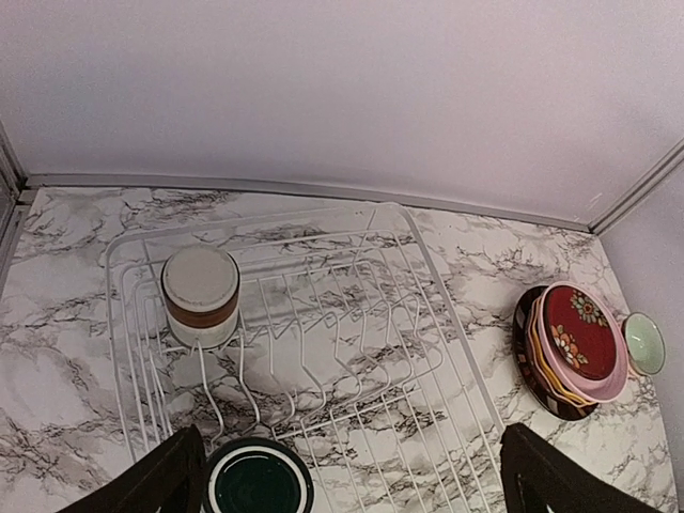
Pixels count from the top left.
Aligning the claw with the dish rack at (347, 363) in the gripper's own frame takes 0.1 in to the left and 7.1 in down.
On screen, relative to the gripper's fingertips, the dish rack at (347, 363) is higher.
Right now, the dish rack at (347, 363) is 12.3 in from the gripper tips.
